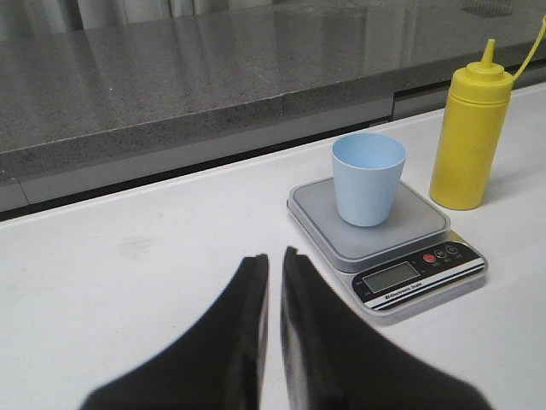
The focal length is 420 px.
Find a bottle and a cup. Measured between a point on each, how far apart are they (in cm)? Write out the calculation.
Bottle: at (480, 90), depth ~ 44.1 cm
Cup: at (368, 160), depth ~ 46.0 cm
Offset in the image plane ~ 13.3 cm
Depth offset = 46.0 - 44.1 = 1.9 cm
Straight-line distance = sqrt(offset in the image plane**2 + depth offset**2) = sqrt(13.3**2 + 1.9**2) = 13.4 cm
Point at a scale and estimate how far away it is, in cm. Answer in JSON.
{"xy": [398, 262], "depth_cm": 43.1}
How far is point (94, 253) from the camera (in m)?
0.500
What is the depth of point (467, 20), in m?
0.909
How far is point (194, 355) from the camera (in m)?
0.067
